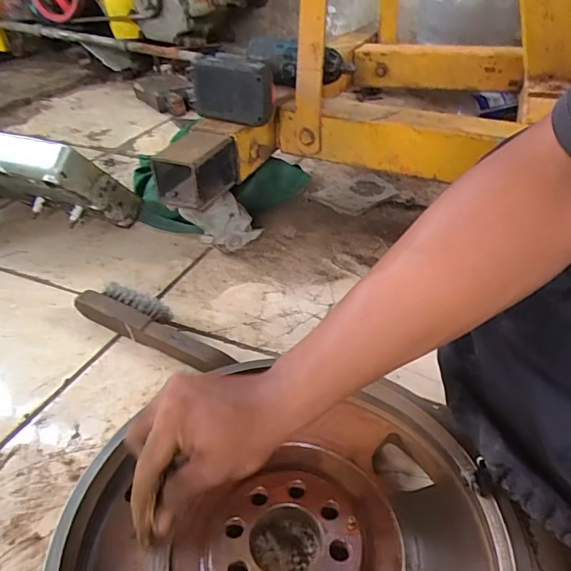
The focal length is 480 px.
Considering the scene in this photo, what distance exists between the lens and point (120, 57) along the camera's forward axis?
1.42 metres

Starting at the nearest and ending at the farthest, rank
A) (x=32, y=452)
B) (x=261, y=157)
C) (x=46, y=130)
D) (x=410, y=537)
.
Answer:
(x=410, y=537) < (x=32, y=452) < (x=261, y=157) < (x=46, y=130)

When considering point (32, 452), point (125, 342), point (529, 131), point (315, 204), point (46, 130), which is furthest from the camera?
point (46, 130)

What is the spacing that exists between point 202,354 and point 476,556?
0.29 metres

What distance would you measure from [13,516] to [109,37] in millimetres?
1336

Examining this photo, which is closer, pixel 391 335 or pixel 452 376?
pixel 391 335

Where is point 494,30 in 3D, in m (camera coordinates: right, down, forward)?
(0.468, -0.570, 1.075)

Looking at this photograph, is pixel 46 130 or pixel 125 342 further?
pixel 46 130

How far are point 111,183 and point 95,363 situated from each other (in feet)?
0.91

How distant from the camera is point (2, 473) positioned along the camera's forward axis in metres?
0.42

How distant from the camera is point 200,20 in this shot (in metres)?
1.33

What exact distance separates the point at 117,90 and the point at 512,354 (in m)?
1.31

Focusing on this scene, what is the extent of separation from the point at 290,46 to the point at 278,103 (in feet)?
0.29

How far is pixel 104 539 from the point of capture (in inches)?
13.59

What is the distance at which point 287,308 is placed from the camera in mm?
600

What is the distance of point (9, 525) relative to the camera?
15.14 inches

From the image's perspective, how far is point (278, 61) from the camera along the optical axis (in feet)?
2.35

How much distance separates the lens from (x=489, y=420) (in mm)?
345

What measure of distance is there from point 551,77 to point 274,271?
50.7cm

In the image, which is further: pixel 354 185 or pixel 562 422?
pixel 354 185

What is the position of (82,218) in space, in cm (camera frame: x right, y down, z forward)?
(-31.9, -10.5, 76.3)

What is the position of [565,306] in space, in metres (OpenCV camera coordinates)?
(0.190, 0.014, 0.328)

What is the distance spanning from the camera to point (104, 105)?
1.25 meters
